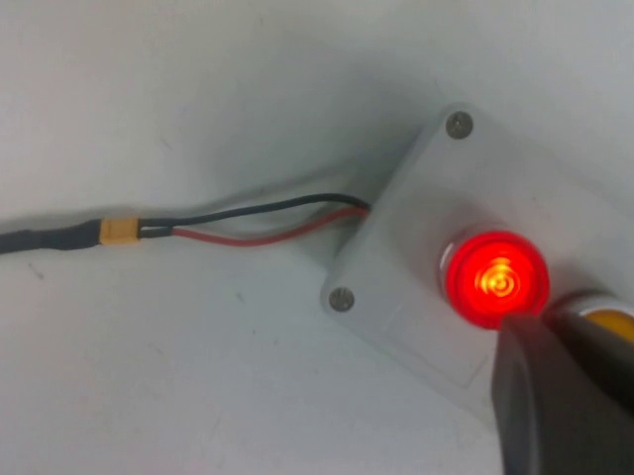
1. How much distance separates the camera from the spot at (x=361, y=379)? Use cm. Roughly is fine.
about 24 cm
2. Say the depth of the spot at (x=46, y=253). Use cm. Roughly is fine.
about 25 cm
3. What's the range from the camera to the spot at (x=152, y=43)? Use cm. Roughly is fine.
about 24 cm
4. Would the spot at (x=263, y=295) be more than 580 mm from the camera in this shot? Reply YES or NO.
NO
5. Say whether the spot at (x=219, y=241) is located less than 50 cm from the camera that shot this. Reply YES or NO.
YES
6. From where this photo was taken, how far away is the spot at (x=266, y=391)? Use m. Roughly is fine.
about 0.25 m
